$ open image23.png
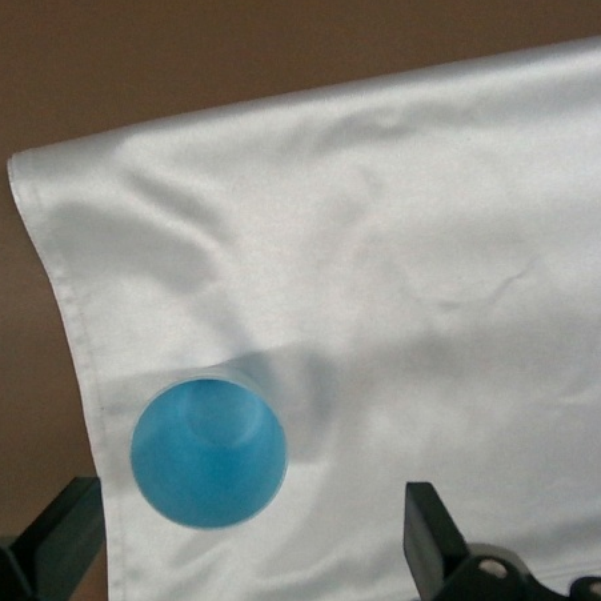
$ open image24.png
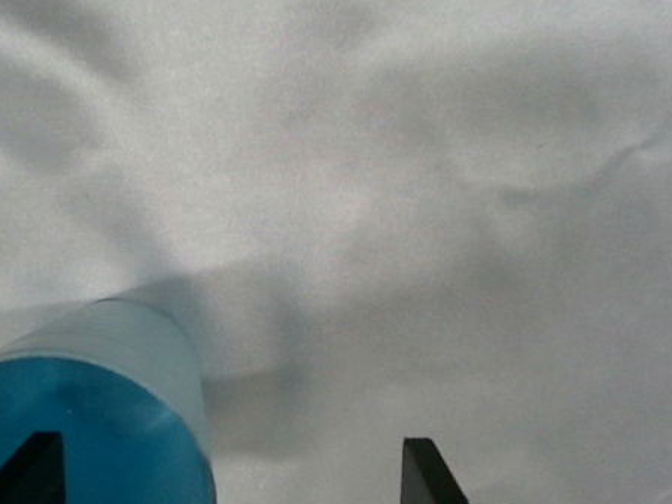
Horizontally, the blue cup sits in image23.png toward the left.
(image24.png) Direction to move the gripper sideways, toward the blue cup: left.
